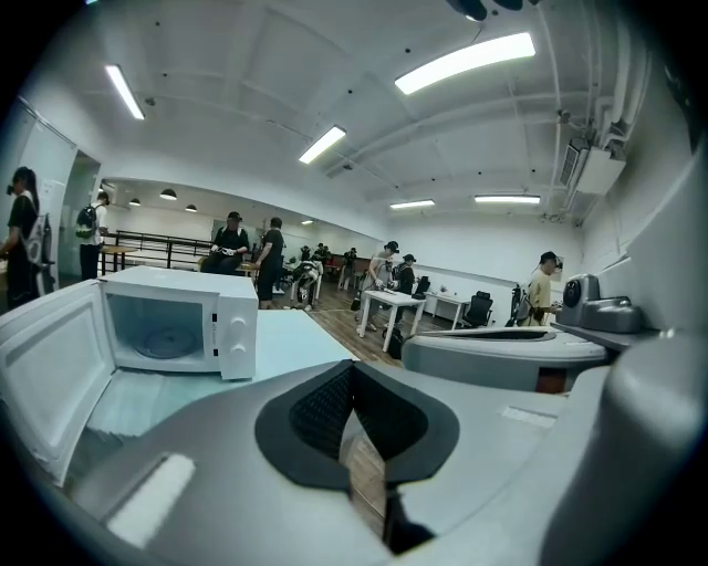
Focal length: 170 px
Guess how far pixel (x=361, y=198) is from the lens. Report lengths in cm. 491.6 centimetres.
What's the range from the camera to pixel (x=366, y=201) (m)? Looks like 5.062 metres.
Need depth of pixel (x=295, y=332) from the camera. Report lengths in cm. It's about 78.3 centimetres away.
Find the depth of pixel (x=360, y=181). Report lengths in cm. Its depth is about 432.2 centimetres.
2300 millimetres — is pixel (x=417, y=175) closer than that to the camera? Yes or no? no
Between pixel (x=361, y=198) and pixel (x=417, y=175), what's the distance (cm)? 200.8 centimetres
